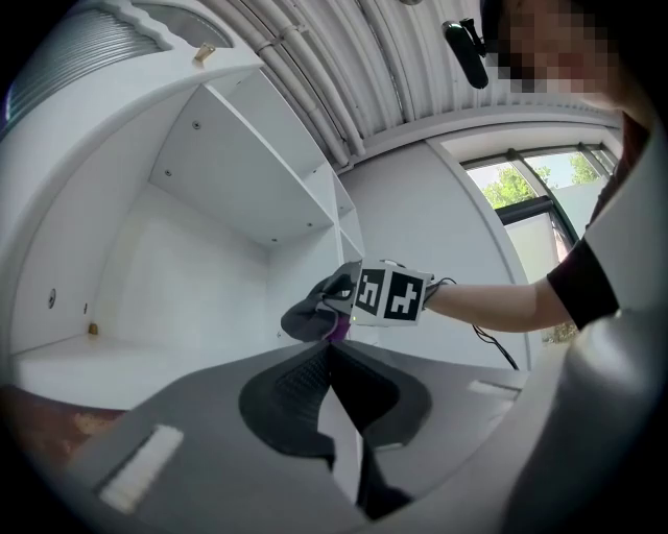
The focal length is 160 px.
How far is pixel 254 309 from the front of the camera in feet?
1.289

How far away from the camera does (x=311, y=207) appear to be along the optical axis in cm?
35.1

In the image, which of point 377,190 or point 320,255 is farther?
point 377,190

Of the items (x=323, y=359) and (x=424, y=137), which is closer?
(x=323, y=359)

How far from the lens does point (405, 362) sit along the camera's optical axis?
0.238 ft

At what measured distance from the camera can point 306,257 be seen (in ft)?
1.379

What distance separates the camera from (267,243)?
0.465 meters

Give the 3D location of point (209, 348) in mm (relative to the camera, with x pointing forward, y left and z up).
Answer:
(256, 255, -175)

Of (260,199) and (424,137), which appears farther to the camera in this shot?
(424,137)

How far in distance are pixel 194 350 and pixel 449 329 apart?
1007 millimetres

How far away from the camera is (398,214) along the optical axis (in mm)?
1045

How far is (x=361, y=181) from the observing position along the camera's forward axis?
1325 millimetres

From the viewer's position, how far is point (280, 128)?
16.10 inches

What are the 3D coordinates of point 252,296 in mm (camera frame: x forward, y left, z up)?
(399, 218, -87)

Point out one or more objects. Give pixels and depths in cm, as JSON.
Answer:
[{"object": "cloth", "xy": [339, 330], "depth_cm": 31.1}]

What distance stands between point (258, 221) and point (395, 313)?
0.370 meters

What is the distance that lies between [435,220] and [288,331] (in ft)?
3.465

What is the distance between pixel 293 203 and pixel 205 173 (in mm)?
192
